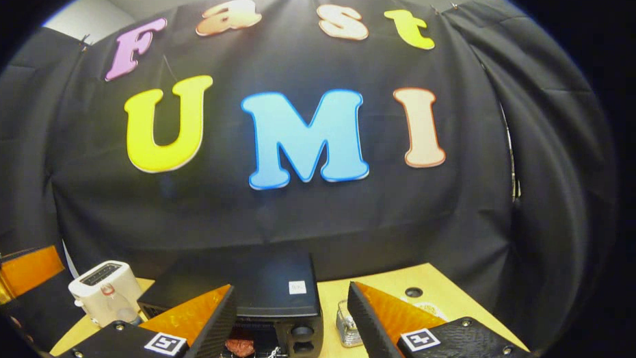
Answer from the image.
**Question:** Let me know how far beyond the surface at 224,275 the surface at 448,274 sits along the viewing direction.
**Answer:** Roughly 270 millimetres.

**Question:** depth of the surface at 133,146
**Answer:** Roughly 484 millimetres.

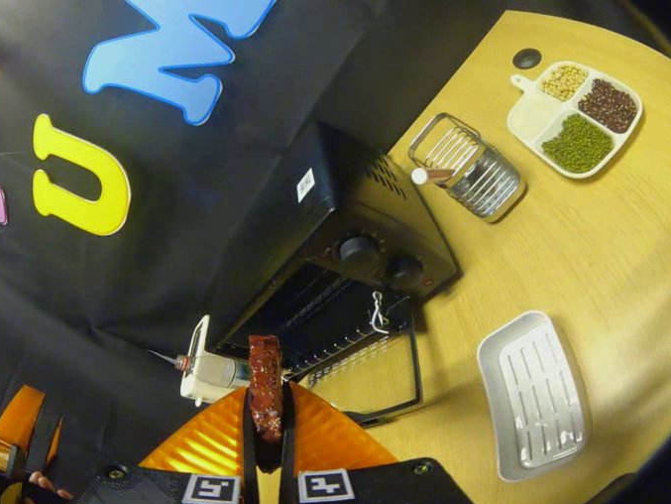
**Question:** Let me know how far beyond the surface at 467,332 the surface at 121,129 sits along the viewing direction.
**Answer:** Roughly 156 millimetres.

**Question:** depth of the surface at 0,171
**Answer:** Roughly 438 millimetres.

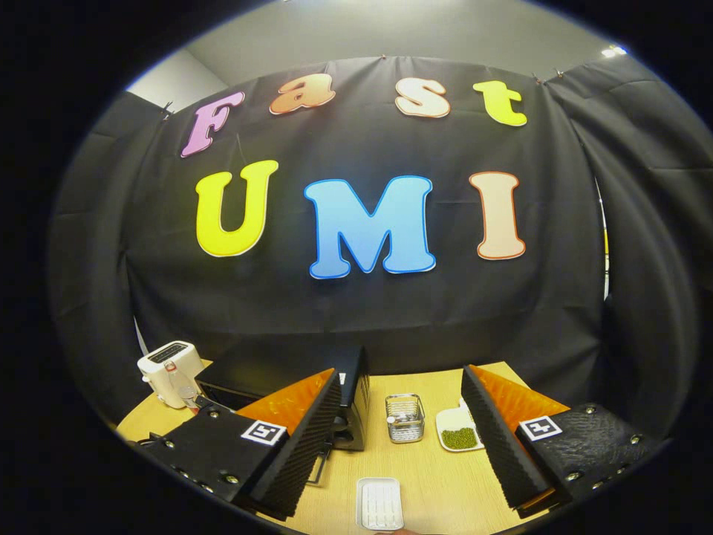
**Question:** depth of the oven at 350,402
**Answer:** Roughly 318 millimetres.

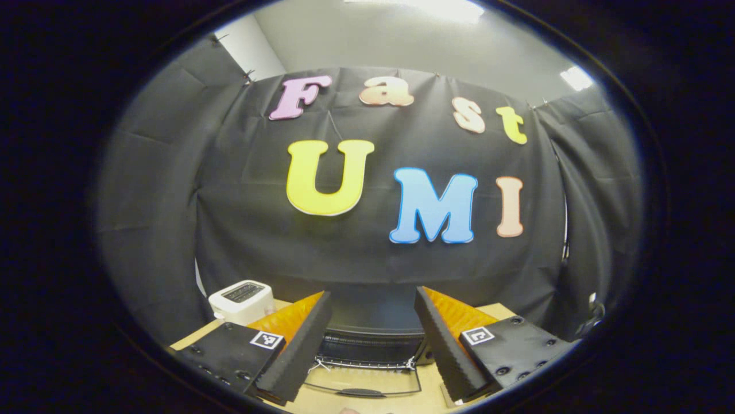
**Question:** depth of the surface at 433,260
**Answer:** Roughly 663 millimetres.

